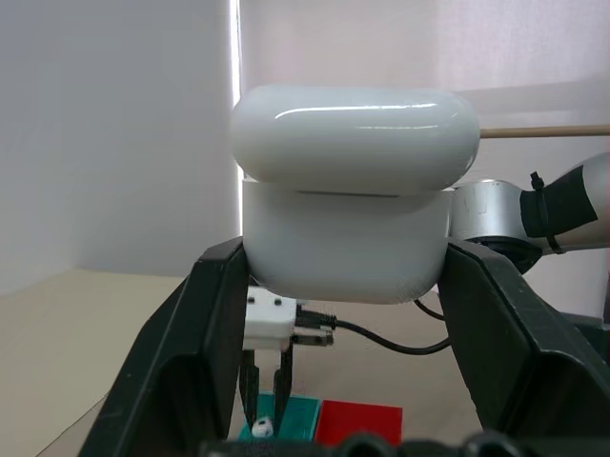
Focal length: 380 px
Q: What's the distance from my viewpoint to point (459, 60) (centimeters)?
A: ~80.3 cm.
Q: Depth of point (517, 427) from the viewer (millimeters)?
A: ~65 mm.
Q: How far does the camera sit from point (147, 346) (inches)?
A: ~2.5 in.
